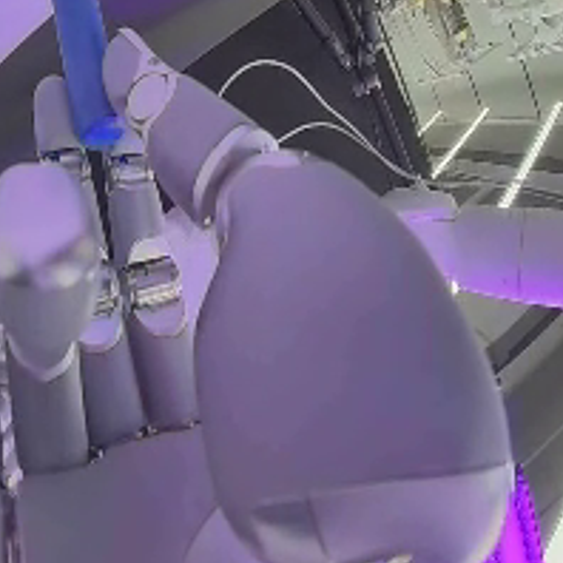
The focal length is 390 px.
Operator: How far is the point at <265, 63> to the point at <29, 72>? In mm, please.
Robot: 482 mm
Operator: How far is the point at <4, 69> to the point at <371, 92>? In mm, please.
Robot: 661 mm
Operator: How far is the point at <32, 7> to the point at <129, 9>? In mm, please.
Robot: 123 mm
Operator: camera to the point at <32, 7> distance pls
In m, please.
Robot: 0.173 m
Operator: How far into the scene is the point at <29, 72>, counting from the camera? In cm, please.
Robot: 24.1 cm
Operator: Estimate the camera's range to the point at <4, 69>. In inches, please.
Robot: 8.2 in
